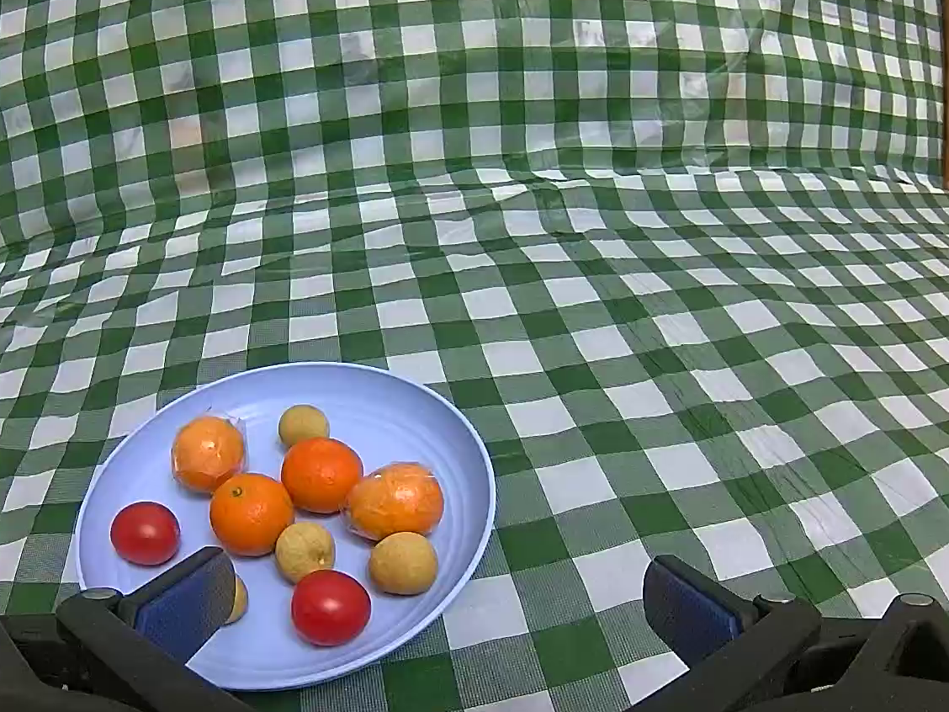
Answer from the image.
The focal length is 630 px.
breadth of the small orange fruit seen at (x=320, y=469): 3.5cm.
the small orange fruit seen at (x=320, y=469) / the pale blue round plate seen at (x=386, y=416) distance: 6.6cm.
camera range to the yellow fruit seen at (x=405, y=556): 25.4cm.
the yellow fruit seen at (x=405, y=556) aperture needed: 2.8cm.
